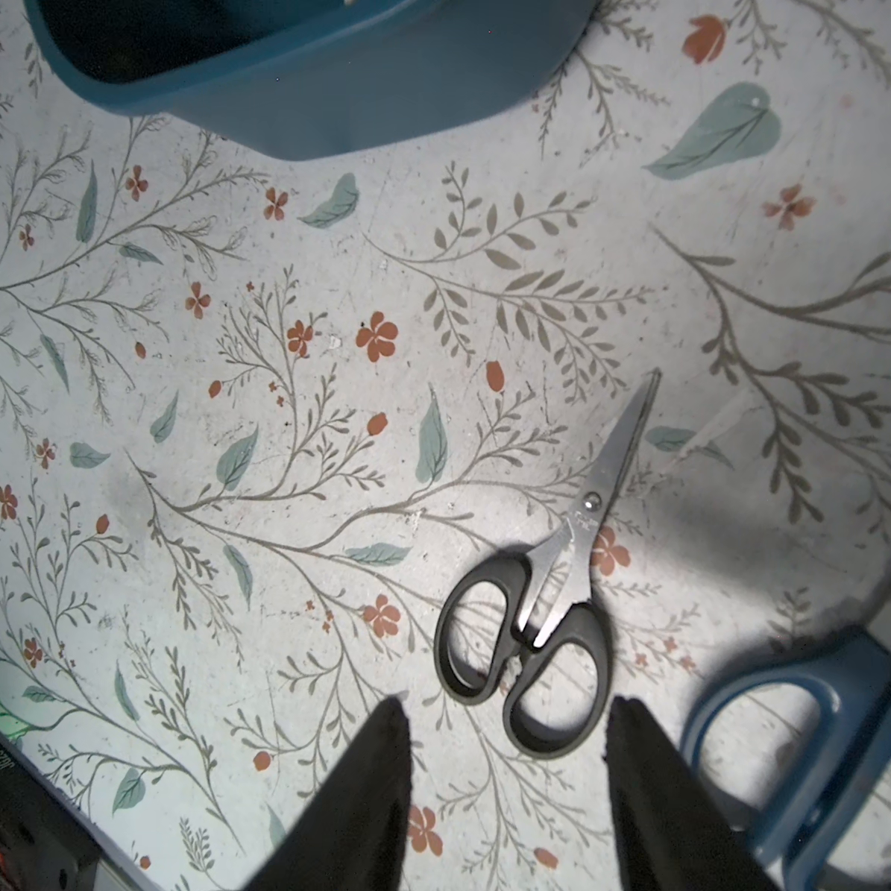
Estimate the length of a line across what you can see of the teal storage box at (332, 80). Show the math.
Actual size ≈ 13.0 cm
Opposite edges: (61, 80), (545, 80)
Apparent size = 545 - 61 = 484 px
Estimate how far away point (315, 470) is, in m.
0.193
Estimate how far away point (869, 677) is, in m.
0.122
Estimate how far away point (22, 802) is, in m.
0.268
